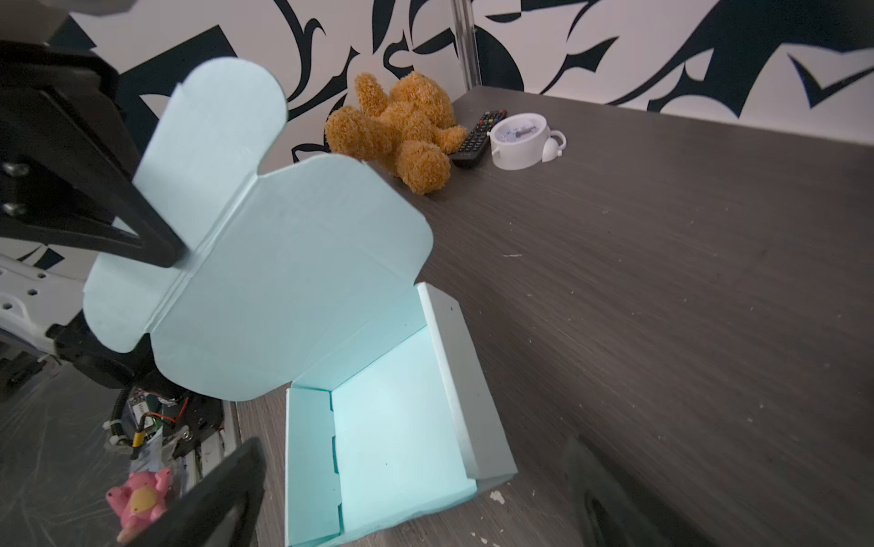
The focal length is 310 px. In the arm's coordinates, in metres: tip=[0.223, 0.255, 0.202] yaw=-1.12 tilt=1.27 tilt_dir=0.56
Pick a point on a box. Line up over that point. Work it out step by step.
Box: at (398, 425)
Going straight down, the gripper lands at: (499, 536)
Error right in the picture ≈ -0.054 m
Error up in the picture ≈ 0.056 m
Picture right, in the arm's axes = (cos(yaw), sin(yaw)) = (cos(-1.12), sin(-1.12)) = (0.436, -0.900)
Picture up, in the arm's axes = (-sin(yaw), cos(yaw)) = (0.900, 0.436)
Move = error right × picture right + error up × picture up = -0.054 × (0.436, -0.900) + 0.056 × (0.900, 0.436) = (0.027, 0.073) m
Goal = tip + move = (0.223, 0.255) + (0.027, 0.073) = (0.250, 0.328) m
Distance to move = √(0.027² + 0.073²) = 0.078 m
Already lined up (within 0.02 m)? 0.078 ≥ 0.02, so no
